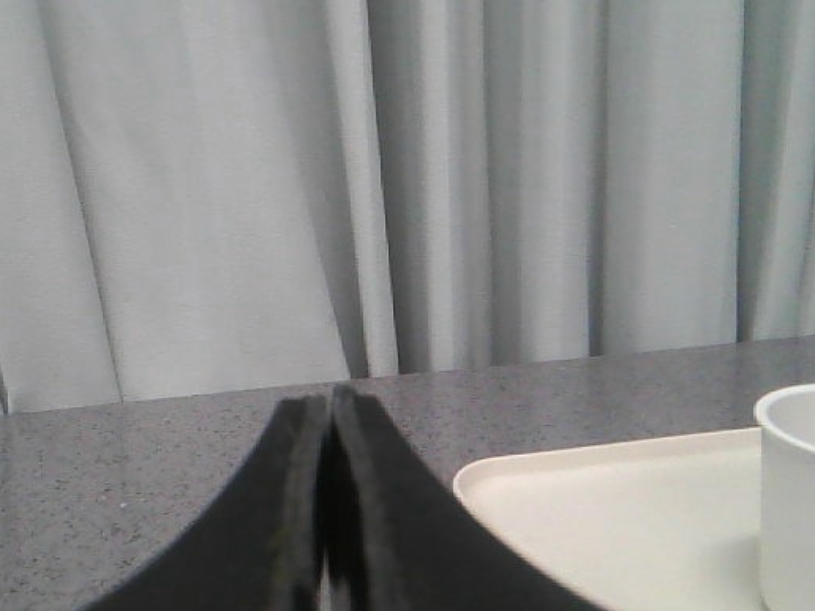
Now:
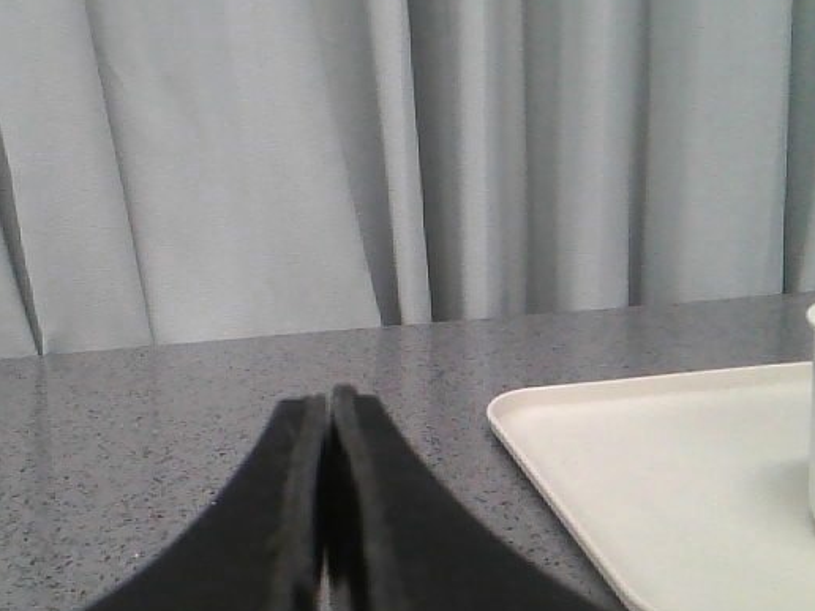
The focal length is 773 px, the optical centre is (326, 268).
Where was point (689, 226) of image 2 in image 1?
[647, 277]
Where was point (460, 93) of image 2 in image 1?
[425, 151]
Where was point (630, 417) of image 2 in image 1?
[592, 487]
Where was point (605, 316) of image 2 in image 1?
[567, 368]
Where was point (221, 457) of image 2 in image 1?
hidden
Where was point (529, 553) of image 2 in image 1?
out of view
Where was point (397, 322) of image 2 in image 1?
[364, 376]
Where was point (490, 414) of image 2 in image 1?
[456, 487]
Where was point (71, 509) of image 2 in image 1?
[40, 597]
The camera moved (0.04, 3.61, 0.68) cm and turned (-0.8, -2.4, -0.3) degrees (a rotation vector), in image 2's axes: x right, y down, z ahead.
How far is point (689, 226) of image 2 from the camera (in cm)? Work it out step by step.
Match in image 1: (647, 277)
Lens distortion: small
With the camera's turn undone = (647, 277) rotated by (0.8, 2.4, 0.3) degrees = (686, 268)
Parallax in y = 268 - 226 = 42 px
Pixels from centre = 268 - 268 = 0 px
Depth = (focal length * move down - pixels from centre * move ahead) / parallax = (773 * 3.61 - 0 * 0.68) / 42 = (2790.53 - 0) / 42 = 2790.53 / 42 = 66.4 cm
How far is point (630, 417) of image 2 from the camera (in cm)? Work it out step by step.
Match in image 1: (592, 487)
Lens distortion: small
With the camera's turn undone = (592, 487) rotated by (0.8, 2.4, 0.3) degrees = (626, 480)
Parallax in y = 480 - 417 = 63 px
Pixels from centre = 480 - 268 = 212 px
Depth = (focal length * move down - pixels from centre * move ahead) / parallax = (773 * 3.61 - 212 * 0.68) / 63 = (2790.53 - 144.16) / 63 = 2646.37 / 63 = 42.0 cm
